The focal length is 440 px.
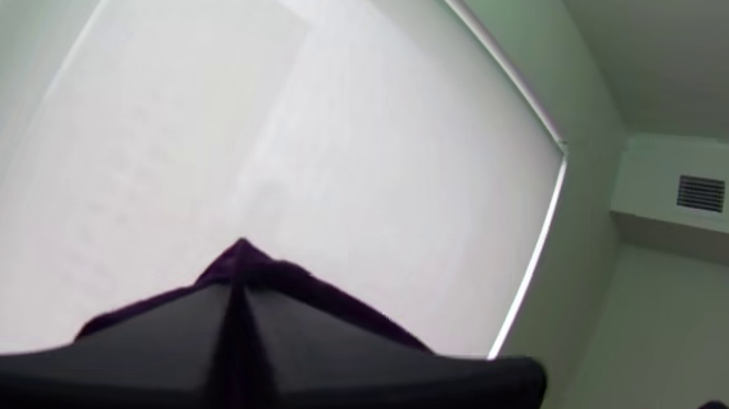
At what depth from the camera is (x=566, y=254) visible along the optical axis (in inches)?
55.19

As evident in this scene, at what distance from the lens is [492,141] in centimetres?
103.5

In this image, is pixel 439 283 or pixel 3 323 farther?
pixel 439 283

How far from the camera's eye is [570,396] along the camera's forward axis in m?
1.799

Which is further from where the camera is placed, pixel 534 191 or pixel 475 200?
pixel 534 191

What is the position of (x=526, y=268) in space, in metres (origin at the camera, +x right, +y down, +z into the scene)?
(0.486, 0.186, 1.235)

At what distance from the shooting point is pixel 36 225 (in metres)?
0.477

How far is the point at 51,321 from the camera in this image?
1.654 ft

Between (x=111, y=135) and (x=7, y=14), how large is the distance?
0.234 metres

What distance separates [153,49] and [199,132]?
0.463ft

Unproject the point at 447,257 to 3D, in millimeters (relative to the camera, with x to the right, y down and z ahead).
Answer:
(190, 117, 985)

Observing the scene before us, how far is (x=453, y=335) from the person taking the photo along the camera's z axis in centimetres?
105.7

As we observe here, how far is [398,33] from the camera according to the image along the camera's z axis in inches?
32.07

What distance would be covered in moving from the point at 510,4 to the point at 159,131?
2.953 ft

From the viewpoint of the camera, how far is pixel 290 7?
0.667 metres

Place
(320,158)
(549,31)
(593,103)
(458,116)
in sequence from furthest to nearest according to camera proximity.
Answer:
(593,103), (549,31), (458,116), (320,158)

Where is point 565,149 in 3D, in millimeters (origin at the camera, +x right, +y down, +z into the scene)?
(644, -156, 1289)

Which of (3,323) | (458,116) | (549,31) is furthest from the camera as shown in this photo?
(549,31)

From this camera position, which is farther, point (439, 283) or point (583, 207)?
point (583, 207)

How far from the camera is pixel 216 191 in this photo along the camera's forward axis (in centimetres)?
63.5

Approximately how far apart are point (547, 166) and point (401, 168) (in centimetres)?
60.6

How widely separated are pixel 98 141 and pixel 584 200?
4.840 ft

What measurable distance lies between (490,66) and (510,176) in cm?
27.8
